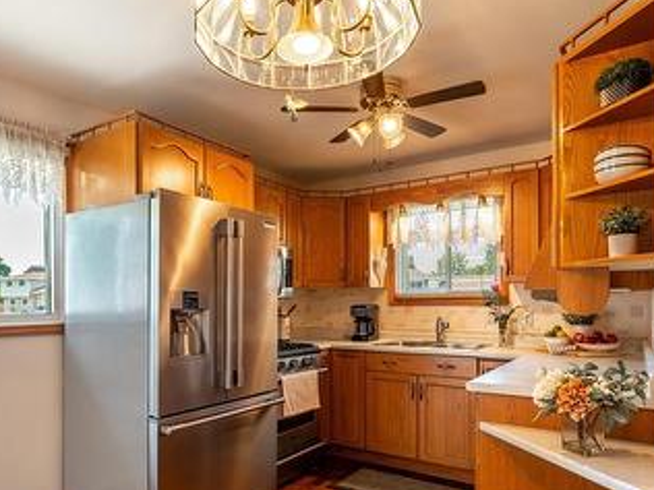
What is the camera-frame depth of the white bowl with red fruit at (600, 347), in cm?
284.2
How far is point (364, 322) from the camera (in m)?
4.242
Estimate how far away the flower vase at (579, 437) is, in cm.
153.7
